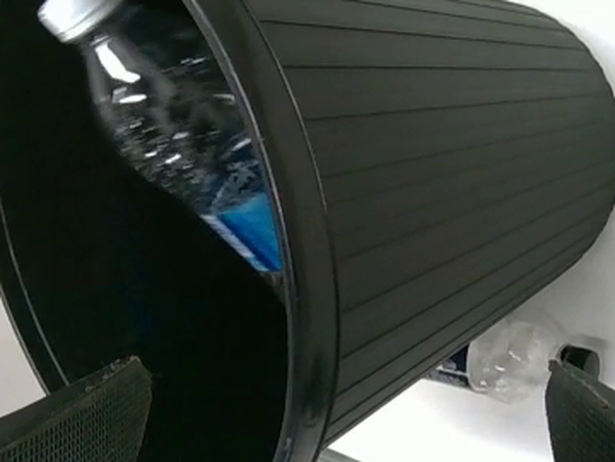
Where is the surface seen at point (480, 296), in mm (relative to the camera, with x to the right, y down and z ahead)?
(75, 28, 282)

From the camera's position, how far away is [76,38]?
282 mm

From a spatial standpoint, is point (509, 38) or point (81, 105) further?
point (81, 105)

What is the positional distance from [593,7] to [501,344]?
0.197 meters

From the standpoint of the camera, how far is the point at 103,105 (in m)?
0.297

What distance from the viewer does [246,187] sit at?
304mm

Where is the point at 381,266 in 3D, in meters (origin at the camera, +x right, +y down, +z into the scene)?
(0.024, 0.012, 0.216)

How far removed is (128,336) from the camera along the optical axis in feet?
1.203

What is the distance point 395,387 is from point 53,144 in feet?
0.705

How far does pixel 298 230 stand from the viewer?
186 millimetres

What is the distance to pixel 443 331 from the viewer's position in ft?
0.867

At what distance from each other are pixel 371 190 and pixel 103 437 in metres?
0.116

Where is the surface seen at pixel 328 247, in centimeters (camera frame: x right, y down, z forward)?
(0.6, 0.5, 19.2)

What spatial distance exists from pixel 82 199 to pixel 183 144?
0.103m

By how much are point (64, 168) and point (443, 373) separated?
260 millimetres

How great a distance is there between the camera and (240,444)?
310 mm

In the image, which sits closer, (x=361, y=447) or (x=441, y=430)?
(x=441, y=430)

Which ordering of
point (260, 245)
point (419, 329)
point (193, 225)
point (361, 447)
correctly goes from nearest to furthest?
point (419, 329), point (260, 245), point (193, 225), point (361, 447)

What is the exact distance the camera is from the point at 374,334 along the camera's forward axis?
0.726 ft

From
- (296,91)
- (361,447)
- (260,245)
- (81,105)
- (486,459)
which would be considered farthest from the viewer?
(361,447)

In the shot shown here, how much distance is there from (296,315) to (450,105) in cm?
11.0

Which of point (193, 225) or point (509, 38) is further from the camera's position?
point (193, 225)

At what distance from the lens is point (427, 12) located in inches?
10.88
